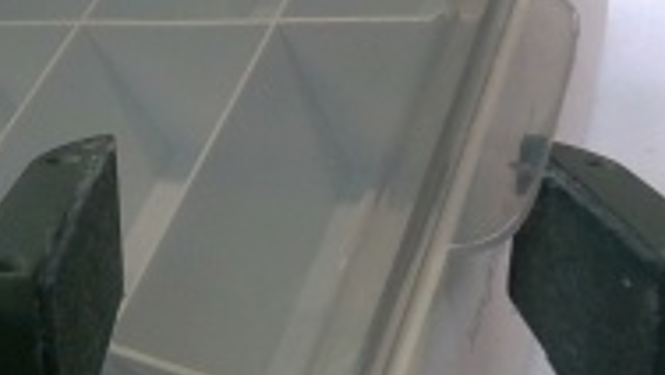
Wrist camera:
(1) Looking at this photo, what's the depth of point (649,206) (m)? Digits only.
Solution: 0.085
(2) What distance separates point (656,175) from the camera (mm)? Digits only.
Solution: 181
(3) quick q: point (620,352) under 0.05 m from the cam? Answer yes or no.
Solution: No
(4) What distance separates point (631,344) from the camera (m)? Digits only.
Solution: 0.079
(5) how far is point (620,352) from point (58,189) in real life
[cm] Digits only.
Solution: 6.2
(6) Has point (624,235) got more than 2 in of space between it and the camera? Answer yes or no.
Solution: Yes
